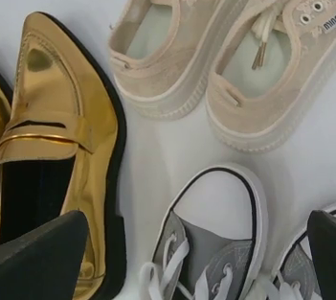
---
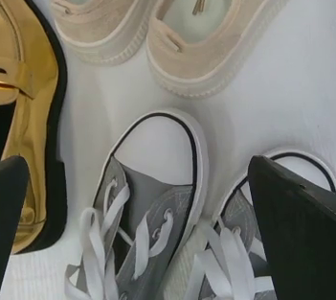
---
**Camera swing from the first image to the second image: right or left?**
right

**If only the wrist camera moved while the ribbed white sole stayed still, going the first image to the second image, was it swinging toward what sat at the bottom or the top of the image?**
the bottom

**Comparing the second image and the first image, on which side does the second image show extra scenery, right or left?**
right

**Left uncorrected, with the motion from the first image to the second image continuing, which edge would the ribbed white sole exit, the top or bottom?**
top

